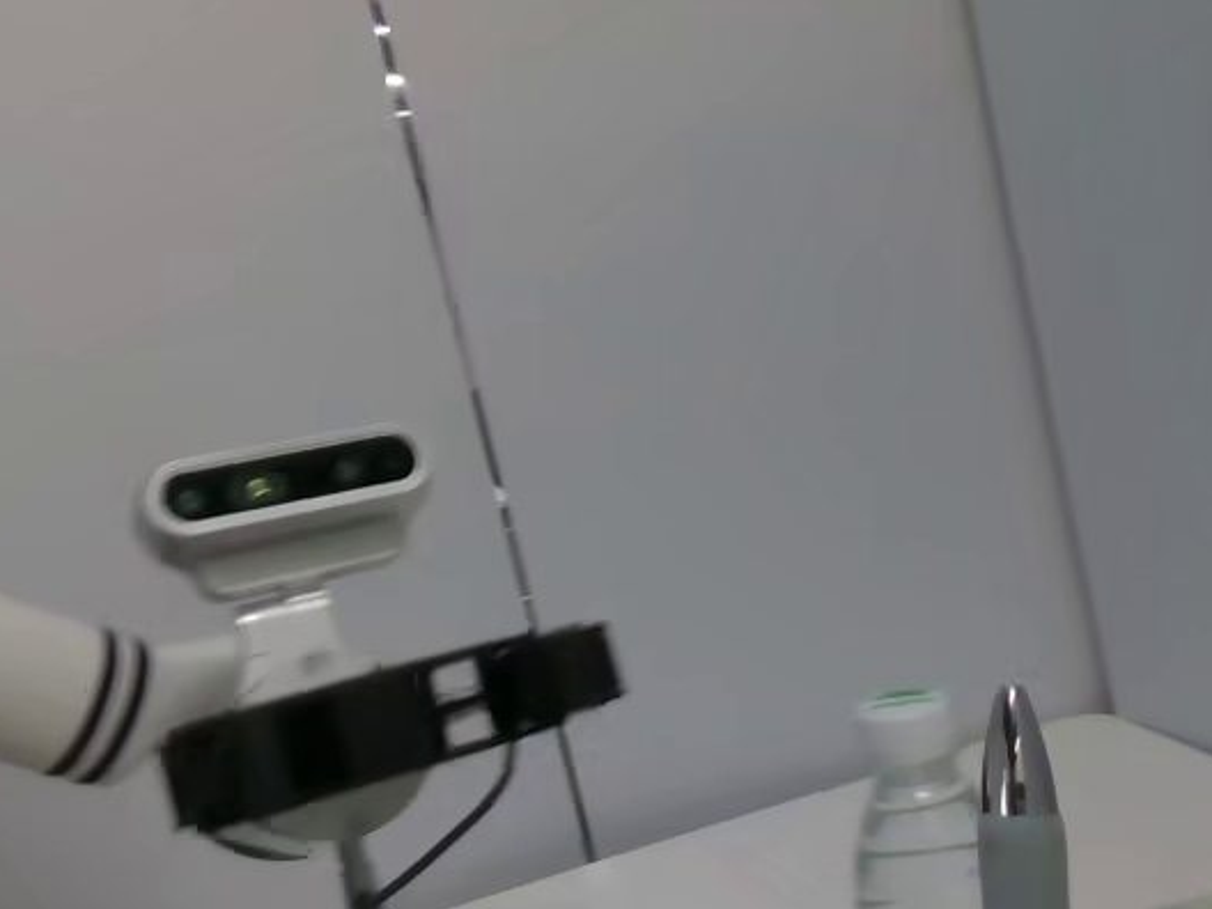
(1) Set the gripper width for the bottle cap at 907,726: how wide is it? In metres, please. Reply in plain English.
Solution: The width of the bottle cap at 907,726 is 0.029 metres.
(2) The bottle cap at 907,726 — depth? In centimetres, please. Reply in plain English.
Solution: The camera is separated from the bottle cap at 907,726 by 45.5 centimetres.
